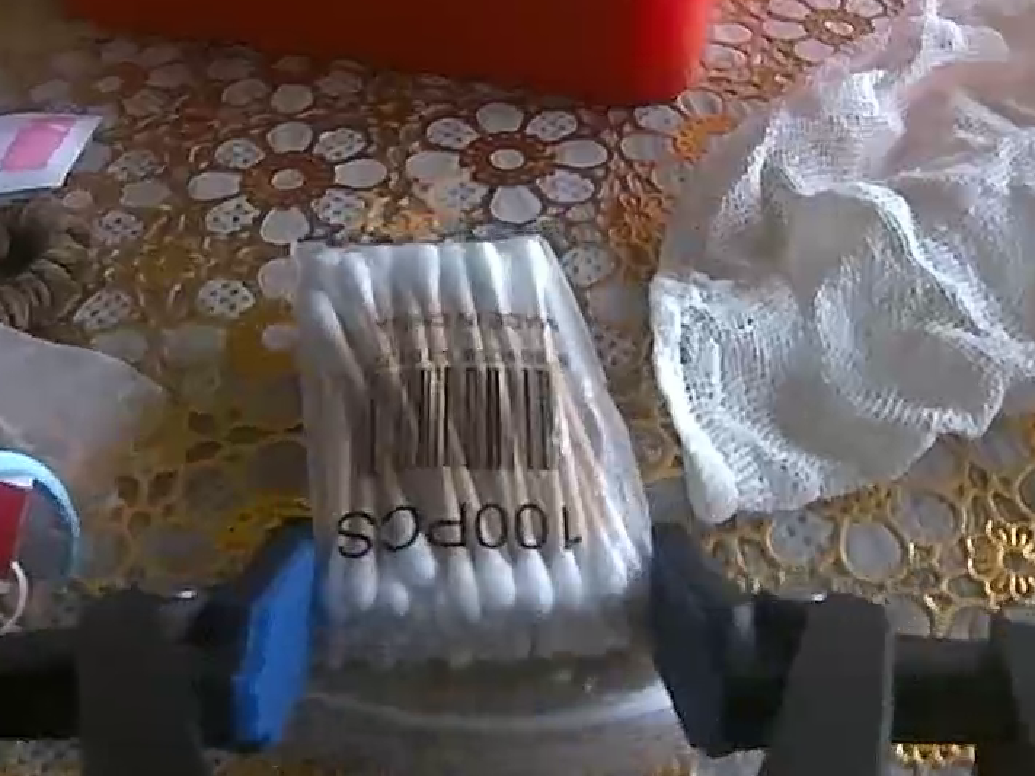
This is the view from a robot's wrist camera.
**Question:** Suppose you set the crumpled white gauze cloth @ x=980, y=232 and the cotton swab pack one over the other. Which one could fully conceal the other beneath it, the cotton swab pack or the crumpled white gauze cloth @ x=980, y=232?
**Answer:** the crumpled white gauze cloth

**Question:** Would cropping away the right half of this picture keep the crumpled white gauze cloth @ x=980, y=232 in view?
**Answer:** no

